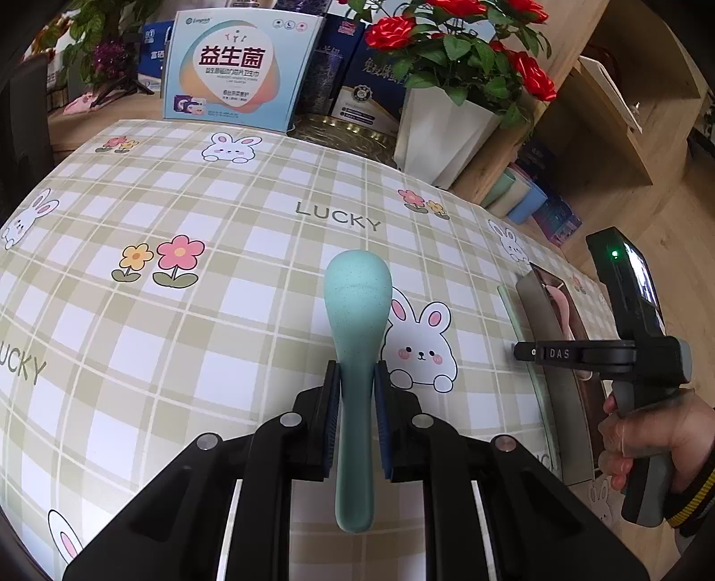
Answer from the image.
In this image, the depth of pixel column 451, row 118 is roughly 0.332 m.
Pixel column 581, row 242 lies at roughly 0.555 m from the camera.
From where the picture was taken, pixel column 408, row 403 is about 0.092 m away.
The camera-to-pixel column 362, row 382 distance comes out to 0.118 m.
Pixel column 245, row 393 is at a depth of 0.147 m.
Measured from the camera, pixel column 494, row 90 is 0.246 m away.
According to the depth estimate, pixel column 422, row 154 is 0.408 m from the camera.
